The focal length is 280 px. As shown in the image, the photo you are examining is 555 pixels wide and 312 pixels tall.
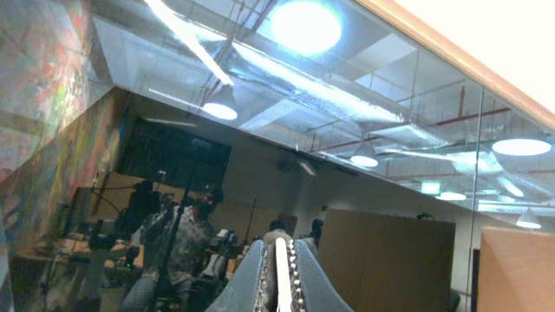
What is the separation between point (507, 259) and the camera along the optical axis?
0.796 m

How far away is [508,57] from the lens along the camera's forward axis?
98.6cm

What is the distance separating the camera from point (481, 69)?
1.009m

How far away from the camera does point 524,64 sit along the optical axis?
3.315 ft

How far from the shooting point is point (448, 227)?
3.220ft

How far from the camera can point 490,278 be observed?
32.29 inches

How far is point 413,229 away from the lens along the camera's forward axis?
3.294 feet

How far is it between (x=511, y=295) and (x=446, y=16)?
836mm

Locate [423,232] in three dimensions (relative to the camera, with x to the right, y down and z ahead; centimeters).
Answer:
(50.6, 26.9, 98.5)

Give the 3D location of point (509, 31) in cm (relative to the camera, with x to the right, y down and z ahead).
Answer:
(75.6, -41.1, 91.8)

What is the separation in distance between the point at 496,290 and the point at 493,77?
74.1cm

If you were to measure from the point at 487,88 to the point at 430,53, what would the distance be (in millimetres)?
306

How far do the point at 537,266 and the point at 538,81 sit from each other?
736mm

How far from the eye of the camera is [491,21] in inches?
35.09

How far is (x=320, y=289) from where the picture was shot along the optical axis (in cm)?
6.3

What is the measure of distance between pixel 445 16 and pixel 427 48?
0.362 ft

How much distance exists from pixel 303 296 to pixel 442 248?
1066 millimetres

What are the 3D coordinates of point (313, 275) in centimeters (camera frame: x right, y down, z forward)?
(0.8, 2.9, 6.8)
